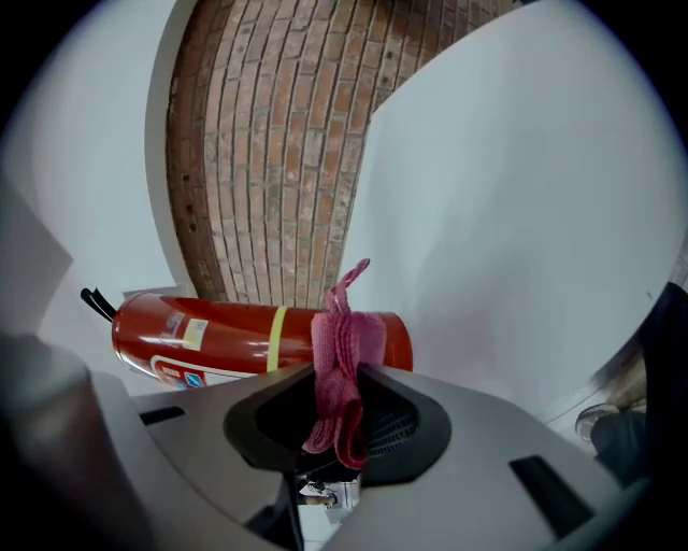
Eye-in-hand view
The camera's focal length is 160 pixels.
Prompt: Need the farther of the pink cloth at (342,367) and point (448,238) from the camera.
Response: Point (448,238).

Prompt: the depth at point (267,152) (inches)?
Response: About 15.8 inches.

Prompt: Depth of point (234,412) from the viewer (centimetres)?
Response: About 4.5 centimetres.

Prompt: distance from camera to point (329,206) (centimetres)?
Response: About 52.7 centimetres.

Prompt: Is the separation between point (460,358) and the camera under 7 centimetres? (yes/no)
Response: No.

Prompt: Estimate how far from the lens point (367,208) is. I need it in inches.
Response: About 15.0 inches.

